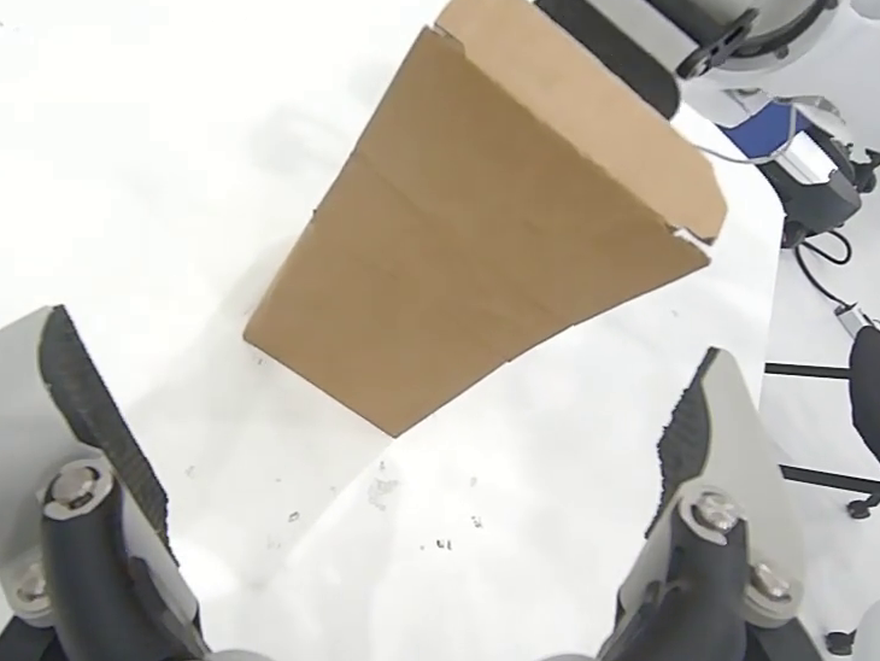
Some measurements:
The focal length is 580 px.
From the image, the width of the carton is estimated at seventy-eight millimetres.
From where the picture was taken, the carton is about one hundred forty-nine millimetres away.
